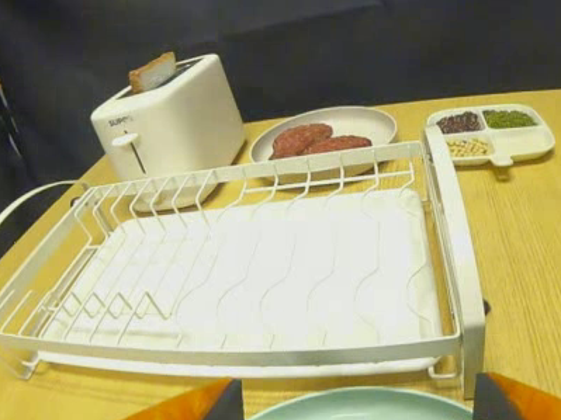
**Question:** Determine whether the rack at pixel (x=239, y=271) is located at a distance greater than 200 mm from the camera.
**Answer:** yep

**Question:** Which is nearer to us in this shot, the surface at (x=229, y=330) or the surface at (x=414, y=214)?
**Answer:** the surface at (x=229, y=330)

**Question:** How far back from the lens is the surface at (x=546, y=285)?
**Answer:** 299 mm

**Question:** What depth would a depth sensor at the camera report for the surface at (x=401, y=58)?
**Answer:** 760 mm

